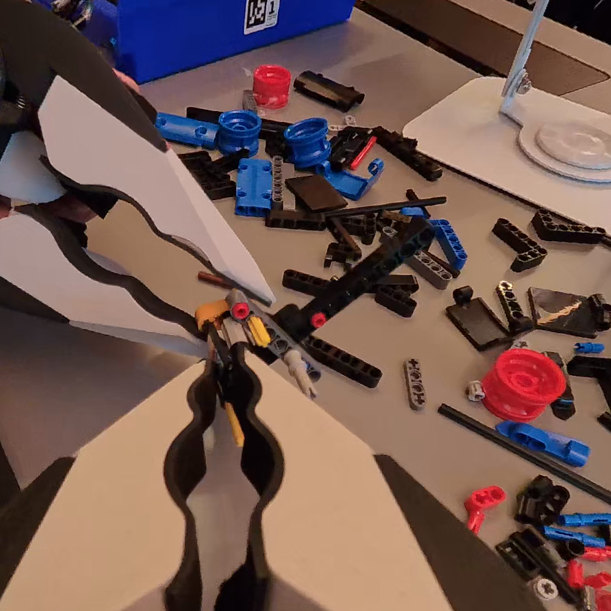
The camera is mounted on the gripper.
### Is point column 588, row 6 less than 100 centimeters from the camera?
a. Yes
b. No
b

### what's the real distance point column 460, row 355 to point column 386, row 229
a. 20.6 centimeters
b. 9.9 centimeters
b

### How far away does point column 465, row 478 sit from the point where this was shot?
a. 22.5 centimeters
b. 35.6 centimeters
a

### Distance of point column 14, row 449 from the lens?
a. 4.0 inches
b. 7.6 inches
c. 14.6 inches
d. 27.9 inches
b

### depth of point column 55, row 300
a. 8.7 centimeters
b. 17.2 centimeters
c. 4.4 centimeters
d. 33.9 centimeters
b

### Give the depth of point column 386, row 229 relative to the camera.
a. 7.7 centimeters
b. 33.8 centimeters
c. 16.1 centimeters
b

